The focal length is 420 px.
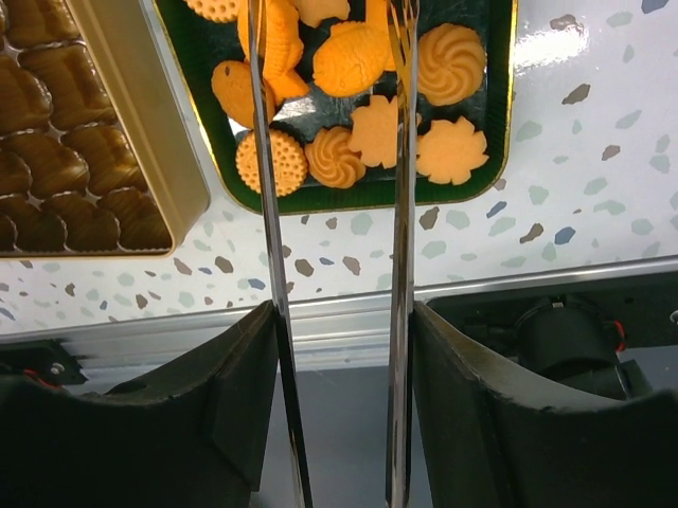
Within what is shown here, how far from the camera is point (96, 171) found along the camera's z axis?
26.6 centimetres

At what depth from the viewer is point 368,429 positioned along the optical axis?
1.559 ft

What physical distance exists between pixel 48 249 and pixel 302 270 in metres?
0.19

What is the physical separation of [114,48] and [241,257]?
0.17 metres

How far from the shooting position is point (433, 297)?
0.34m

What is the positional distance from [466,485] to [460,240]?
24.5cm

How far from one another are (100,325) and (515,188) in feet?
1.39

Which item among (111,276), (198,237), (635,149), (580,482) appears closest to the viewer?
(580,482)

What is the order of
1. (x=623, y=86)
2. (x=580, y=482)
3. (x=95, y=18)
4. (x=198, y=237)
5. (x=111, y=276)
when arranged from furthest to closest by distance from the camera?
(x=111, y=276)
(x=198, y=237)
(x=623, y=86)
(x=95, y=18)
(x=580, y=482)

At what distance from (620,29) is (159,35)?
0.26m

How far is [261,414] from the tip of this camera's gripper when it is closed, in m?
0.05

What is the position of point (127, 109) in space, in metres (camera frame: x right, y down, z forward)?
(-0.121, -0.083, 0.227)

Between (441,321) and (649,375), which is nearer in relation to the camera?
(441,321)

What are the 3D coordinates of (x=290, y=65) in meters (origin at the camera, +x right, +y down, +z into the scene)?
(-0.031, -0.108, 0.228)

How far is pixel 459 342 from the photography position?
0.10 metres

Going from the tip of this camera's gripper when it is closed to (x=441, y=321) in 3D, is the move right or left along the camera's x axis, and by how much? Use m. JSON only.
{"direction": "right", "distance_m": 0.028}

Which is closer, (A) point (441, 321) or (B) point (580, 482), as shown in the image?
(B) point (580, 482)

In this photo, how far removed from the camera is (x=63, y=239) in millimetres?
301

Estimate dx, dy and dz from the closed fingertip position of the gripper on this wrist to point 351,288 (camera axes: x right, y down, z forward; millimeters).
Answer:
(4, 6, 204)

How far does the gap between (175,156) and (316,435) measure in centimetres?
36.6

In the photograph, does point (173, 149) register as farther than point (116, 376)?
No

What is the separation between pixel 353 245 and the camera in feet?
1.06

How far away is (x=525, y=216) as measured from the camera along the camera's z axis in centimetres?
28.8

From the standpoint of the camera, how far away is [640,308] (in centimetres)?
31.3

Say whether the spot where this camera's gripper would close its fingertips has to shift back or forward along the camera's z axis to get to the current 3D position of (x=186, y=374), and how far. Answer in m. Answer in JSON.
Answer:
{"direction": "back", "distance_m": 0.068}

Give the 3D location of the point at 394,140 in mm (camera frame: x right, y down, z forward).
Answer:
(28, -71, 247)

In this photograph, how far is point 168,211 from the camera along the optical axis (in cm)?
26.4
